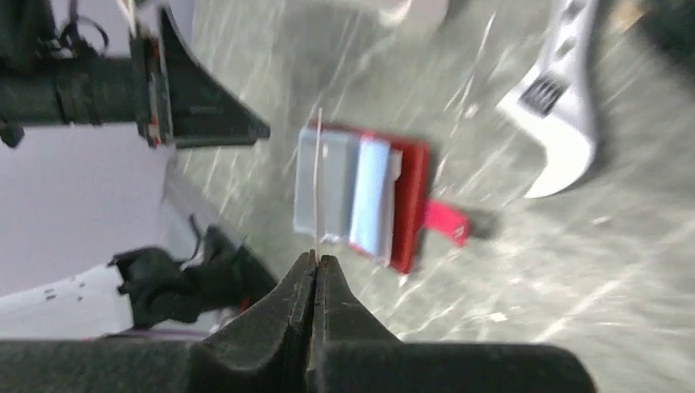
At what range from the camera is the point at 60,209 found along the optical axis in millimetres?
693

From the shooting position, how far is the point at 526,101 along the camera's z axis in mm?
275

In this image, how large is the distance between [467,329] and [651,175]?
15.8cm

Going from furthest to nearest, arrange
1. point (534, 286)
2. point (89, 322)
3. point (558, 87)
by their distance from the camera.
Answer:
1. point (89, 322)
2. point (534, 286)
3. point (558, 87)

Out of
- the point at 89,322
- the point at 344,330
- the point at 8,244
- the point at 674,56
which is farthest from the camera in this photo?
the point at 8,244

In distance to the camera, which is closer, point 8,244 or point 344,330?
point 344,330

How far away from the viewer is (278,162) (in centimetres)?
51.3

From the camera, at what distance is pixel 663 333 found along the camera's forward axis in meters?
0.239

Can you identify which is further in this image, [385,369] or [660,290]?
[660,290]

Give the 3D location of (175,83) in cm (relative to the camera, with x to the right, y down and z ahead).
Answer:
(-12.9, -8.5, 34.1)

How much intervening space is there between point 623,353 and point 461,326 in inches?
4.25

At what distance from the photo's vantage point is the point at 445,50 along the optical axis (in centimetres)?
33.5

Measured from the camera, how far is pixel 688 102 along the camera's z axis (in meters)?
0.227

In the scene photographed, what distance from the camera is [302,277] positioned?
117 millimetres

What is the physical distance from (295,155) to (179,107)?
0.161 meters

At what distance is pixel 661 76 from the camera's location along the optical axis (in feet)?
0.771

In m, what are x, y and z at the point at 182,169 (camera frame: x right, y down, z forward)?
(-0.267, -0.044, 0.735)

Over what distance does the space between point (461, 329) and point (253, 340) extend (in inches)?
11.32

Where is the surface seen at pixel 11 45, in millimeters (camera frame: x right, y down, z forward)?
(-235, -105, 312)

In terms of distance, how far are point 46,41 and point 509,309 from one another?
0.384 m

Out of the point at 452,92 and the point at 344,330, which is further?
the point at 452,92

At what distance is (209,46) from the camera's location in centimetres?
63.6

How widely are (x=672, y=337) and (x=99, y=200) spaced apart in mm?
756
